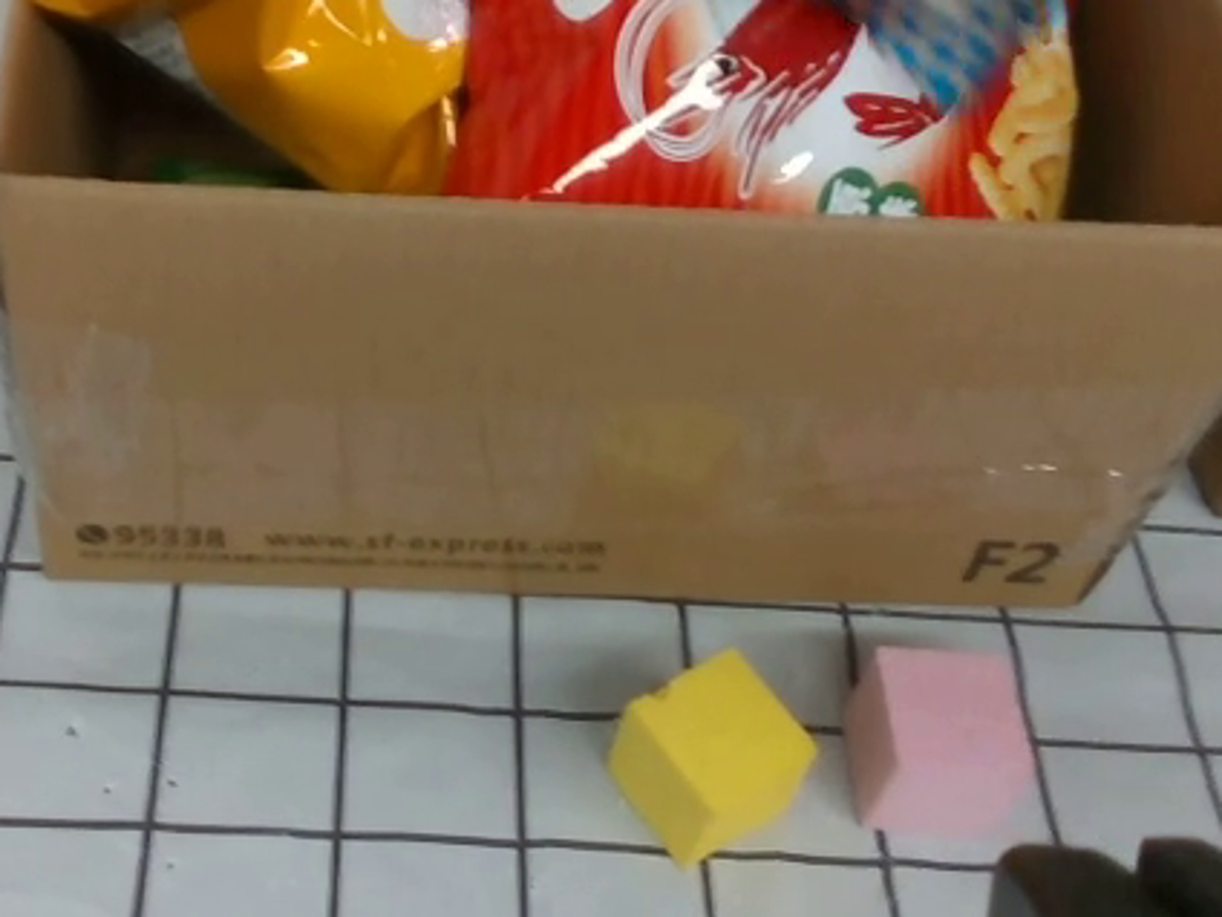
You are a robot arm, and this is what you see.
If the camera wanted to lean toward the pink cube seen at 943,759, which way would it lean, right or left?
right

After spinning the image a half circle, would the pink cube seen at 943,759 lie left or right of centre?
left

